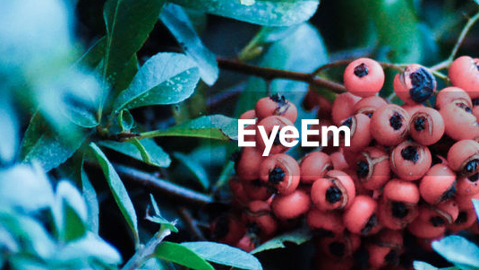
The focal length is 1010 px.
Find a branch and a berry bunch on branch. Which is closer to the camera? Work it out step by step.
Branch: at (279, 74), depth: about 19.0 cm
Berry bunch on branch: at (380, 164), depth: about 17.0 cm
Compare the depths: 17.0 < 19.0
Closer to the camera: berry bunch on branch
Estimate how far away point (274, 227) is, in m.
0.179
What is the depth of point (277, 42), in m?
0.198
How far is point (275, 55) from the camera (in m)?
0.196
